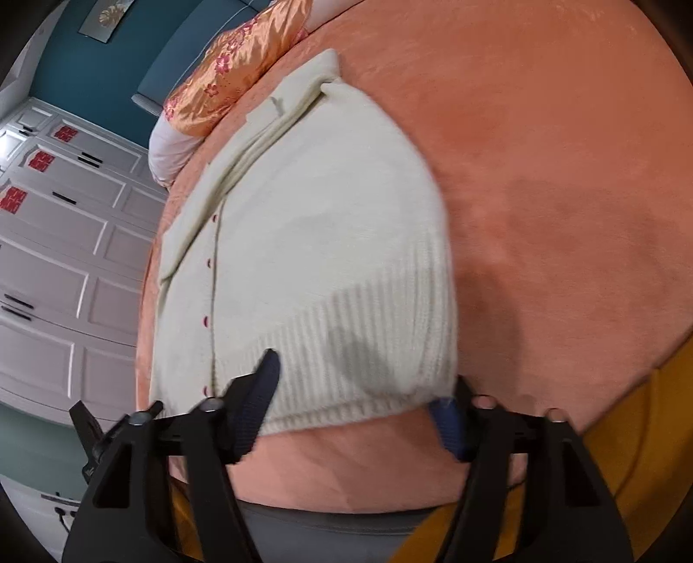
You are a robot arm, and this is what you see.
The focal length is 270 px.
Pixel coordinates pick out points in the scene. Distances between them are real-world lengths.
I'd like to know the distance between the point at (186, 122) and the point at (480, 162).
1.074 metres
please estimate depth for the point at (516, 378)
0.091 metres
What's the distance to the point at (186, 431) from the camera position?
0.060 metres
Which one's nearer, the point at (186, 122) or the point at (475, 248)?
the point at (475, 248)
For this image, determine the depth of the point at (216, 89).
0.675 metres
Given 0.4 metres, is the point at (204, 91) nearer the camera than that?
no
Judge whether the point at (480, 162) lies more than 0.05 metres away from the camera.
yes
